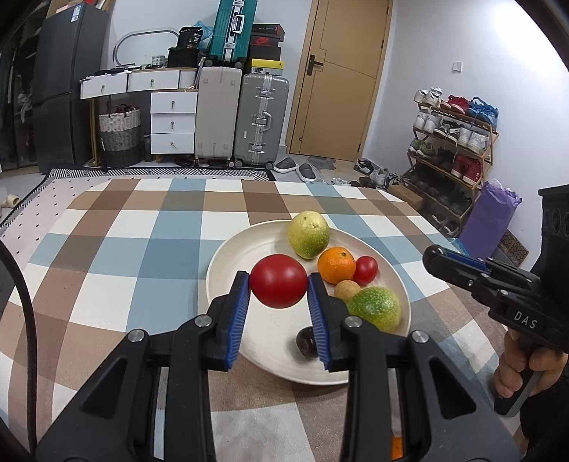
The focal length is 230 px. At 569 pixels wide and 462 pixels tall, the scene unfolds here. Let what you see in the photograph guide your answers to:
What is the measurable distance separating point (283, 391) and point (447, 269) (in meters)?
0.16

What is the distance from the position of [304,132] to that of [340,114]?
1.482 feet

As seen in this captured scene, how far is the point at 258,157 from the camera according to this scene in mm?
1650

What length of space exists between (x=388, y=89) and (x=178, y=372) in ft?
8.82

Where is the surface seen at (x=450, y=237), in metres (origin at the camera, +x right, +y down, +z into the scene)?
(1.132, 0.061, 1.231)

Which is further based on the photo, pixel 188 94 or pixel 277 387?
pixel 188 94

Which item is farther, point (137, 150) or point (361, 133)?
point (361, 133)

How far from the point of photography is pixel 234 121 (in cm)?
147.1

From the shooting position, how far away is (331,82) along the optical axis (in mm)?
1868

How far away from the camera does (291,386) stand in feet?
0.46

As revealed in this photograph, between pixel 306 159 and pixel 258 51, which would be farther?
pixel 306 159

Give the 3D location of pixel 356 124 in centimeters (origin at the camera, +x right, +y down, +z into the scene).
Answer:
(81.2, -116.8, 221.7)

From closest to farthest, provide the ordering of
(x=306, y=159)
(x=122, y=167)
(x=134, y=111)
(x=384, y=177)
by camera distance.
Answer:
(x=134, y=111)
(x=122, y=167)
(x=384, y=177)
(x=306, y=159)

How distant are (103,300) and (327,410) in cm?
21.5

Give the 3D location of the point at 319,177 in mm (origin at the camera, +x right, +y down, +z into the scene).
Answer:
(283, -429, 1774)

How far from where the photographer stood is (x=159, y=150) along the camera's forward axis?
1.43 meters

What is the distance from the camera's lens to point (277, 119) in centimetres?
151.6

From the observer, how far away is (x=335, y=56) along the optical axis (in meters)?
1.70

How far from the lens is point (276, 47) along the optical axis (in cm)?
129.5

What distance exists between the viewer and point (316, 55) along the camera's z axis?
1.66 m

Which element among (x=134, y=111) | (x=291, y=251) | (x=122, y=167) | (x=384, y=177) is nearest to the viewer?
(x=291, y=251)

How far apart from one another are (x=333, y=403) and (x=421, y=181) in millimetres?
1752

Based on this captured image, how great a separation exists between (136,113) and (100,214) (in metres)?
1.52
